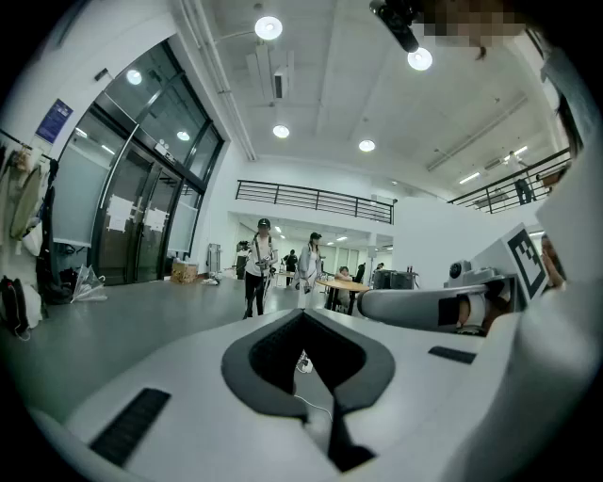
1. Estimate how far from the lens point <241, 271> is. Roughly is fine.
580 cm
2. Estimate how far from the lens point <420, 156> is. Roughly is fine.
452 cm
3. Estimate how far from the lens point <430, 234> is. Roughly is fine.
332 cm
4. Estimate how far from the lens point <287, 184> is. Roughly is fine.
522 cm
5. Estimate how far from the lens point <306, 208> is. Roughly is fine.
506 cm
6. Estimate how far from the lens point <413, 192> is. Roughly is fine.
671 cm
